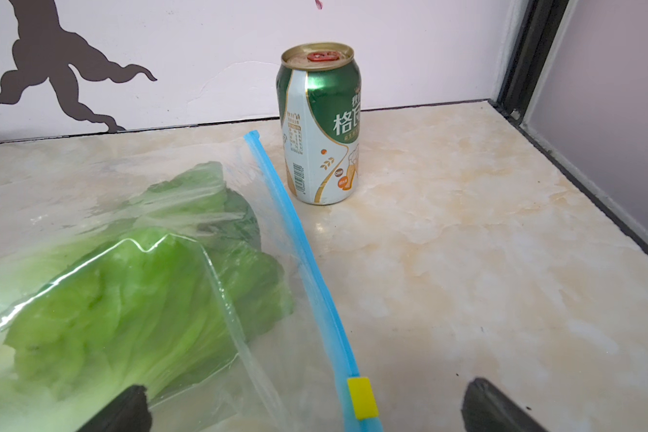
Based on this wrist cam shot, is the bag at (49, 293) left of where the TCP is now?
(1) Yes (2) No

1

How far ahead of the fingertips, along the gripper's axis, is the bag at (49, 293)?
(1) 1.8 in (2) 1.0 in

1

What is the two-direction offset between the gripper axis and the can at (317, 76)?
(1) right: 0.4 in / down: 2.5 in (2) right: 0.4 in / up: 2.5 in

2

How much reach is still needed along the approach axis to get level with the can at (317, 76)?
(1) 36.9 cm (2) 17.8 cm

2

